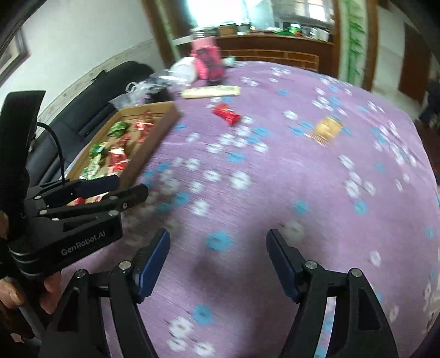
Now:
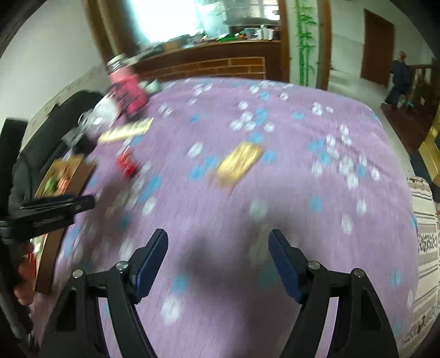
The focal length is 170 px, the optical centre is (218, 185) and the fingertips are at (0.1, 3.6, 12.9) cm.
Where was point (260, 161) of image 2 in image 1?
[341, 132]
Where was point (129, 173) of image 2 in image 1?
[232, 122]
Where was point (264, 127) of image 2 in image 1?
[339, 110]
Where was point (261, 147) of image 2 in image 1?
[340, 123]
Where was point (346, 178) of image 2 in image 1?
[397, 157]
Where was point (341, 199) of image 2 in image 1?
[394, 169]
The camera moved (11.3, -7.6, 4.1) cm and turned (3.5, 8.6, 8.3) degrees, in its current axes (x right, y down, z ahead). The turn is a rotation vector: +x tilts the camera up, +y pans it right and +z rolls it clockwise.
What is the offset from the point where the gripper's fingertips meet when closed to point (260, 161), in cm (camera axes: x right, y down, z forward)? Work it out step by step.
In image 1: (341, 132)
Lens distortion: too large to triangulate
Depth by eye ≈ 23.0 cm
Right of the camera ≈ 5.9 cm
Down from the camera ≈ -3.3 cm
From the fingertips = (right, down, depth) - fingertips = (5.9, -3.3, 23.0) - (0.1, 3.6, 12.9) = (5.8, -6.9, 10.1) cm
Is that point where the fingertips would close? no
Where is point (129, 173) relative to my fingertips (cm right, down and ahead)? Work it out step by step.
In image 1: (232, 122)
Lens distortion: too large to triangulate
Depth by eye ≈ 25.1 cm
Right of the camera ≈ -14.6 cm
Down from the camera ≈ -2.0 cm
From the fingertips = (right, down, depth) - fingertips = (-14.6, -2.0, 25.1) - (0.1, 3.6, 12.9) = (-14.7, -5.6, 12.2) cm
Is that point where the fingertips would close? no
